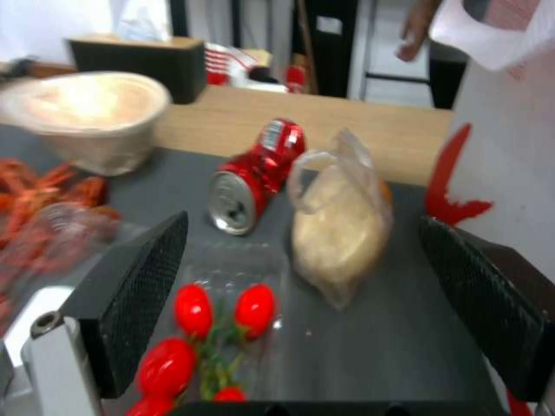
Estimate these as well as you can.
Prompt: Tell me if the spot at 459,188 is beyond 0.14 metres from the camera. Write 1 for yes and 0 for no.
Response: 1

Prompt: The spot at 349,327 — depth? Reply in plain English.
Response: 0.221 metres.

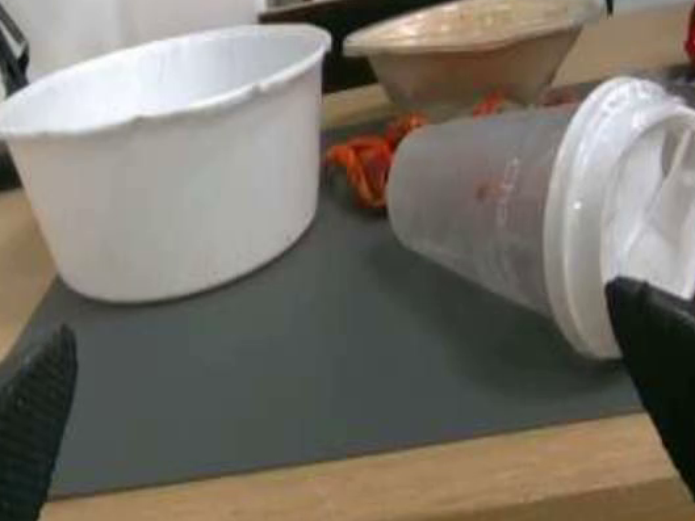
Prompt: Tell me if the spot at 38,3 is beyond 2 metres from the camera. Write 1 for yes and 0 for no.
Response: 0

Prompt: The spot at 568,315 — depth? Reply in plain English.
Response: 0.268 metres.

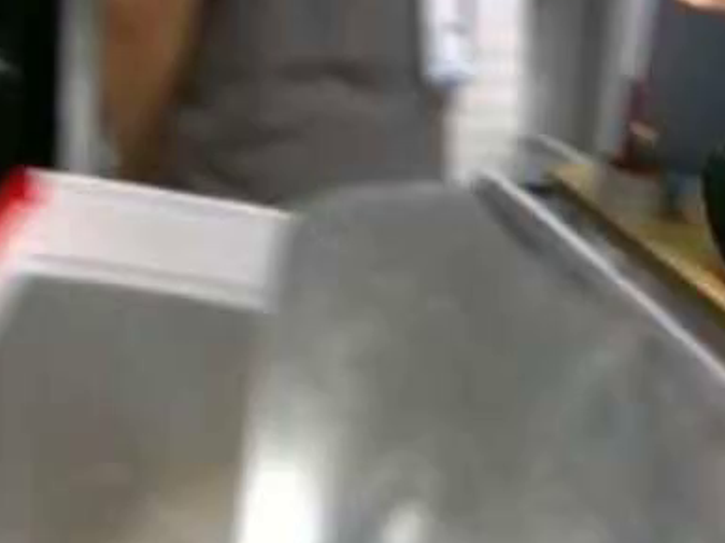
Prompt: Tell me if the spot at 668,49 is beyond 0.5 metres from the camera. Write 1 for yes and 0 for no.
Response: 1

Prompt: The spot at 305,23 — depth? Reply in plain English.
Response: 0.690 metres.

